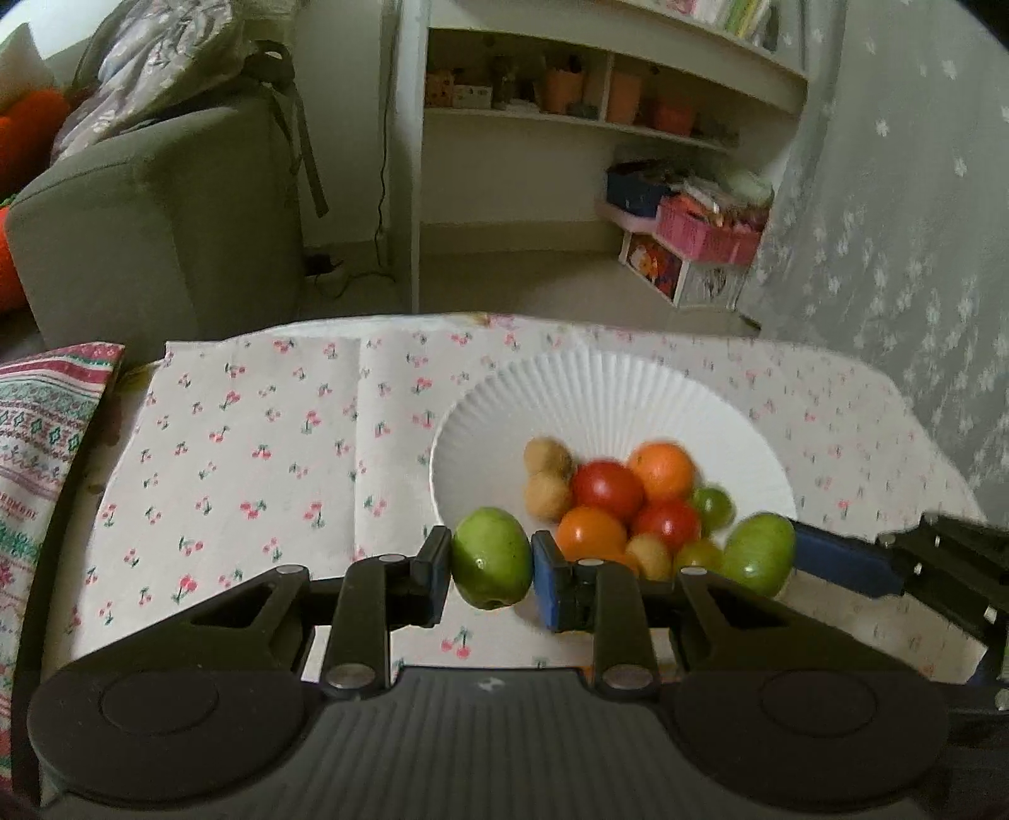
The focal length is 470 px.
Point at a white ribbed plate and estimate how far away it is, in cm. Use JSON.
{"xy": [605, 391], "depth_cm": 30.8}
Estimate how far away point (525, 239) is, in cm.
131.4
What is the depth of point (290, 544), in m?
0.242
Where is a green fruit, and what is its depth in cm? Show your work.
Position in the image: (491, 557)
Endpoints: (491, 507), (491, 609)
Apparent span = 609 - 507 = 102 px
Physical span: about 3.2 cm
Distance = focal length * physical span / apparent span = 470 * 3.2 / 102 = 14.7 cm
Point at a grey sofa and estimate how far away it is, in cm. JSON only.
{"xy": [157, 221], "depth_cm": 26.5}
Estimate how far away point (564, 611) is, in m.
0.101
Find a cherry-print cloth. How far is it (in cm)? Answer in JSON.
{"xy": [251, 442], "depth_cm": 29.0}
